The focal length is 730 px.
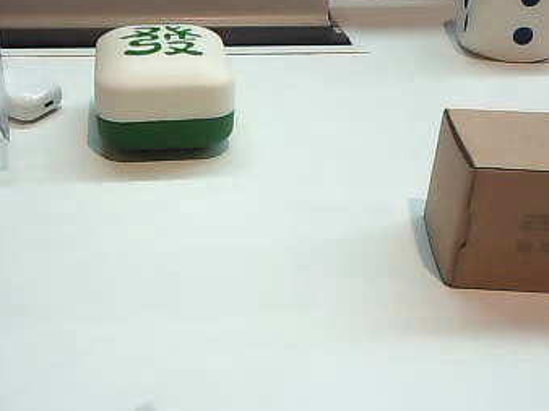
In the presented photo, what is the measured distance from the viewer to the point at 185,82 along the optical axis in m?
0.429

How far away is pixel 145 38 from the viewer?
460mm

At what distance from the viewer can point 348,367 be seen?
318mm

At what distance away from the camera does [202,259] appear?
0.375 meters

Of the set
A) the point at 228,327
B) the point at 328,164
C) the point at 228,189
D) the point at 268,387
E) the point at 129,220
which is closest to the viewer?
the point at 268,387

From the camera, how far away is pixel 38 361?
308mm

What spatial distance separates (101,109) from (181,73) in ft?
0.173

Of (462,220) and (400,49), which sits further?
(400,49)

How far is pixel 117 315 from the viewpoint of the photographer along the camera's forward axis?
0.335 meters

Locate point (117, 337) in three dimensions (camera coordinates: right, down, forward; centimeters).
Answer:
(-6.9, 5.8, 32.4)

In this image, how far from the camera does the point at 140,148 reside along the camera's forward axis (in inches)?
17.61

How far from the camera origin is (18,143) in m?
0.464

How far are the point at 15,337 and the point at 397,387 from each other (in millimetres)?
164

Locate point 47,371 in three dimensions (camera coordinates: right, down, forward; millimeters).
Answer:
(-94, 69, 304)

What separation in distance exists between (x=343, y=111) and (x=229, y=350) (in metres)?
0.254

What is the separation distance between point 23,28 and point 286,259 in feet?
1.284

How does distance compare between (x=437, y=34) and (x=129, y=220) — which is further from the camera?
(x=437, y=34)

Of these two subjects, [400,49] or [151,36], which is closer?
[151,36]

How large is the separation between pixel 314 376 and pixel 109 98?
209 millimetres

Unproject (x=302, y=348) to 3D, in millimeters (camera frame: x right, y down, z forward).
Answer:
(12, 62, 327)

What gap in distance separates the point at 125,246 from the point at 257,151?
4.98 inches

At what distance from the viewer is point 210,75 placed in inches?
17.04

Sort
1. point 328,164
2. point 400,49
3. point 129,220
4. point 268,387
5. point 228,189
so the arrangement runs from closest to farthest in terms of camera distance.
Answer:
point 268,387
point 129,220
point 228,189
point 328,164
point 400,49
